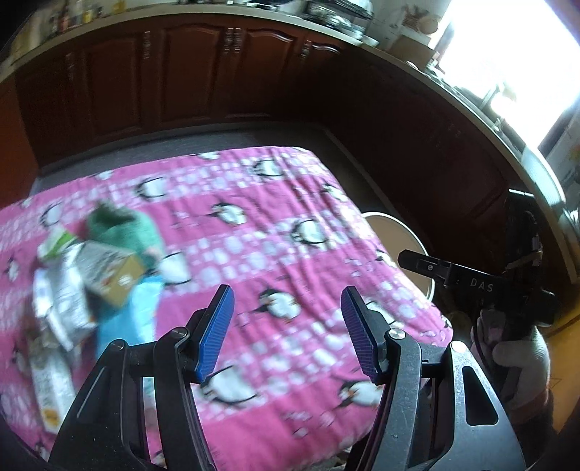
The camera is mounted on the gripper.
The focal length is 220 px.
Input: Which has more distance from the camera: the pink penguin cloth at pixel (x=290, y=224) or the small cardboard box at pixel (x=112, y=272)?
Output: The pink penguin cloth.
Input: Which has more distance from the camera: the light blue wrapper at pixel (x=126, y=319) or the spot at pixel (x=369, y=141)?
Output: The spot at pixel (x=369, y=141).
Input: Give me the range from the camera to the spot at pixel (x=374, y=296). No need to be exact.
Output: 27 centimeters.
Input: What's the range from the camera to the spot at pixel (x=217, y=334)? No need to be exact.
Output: 9 centimeters.
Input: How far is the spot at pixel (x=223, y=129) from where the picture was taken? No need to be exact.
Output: 123 centimeters.
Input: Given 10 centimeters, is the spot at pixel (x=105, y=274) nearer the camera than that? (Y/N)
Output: N.
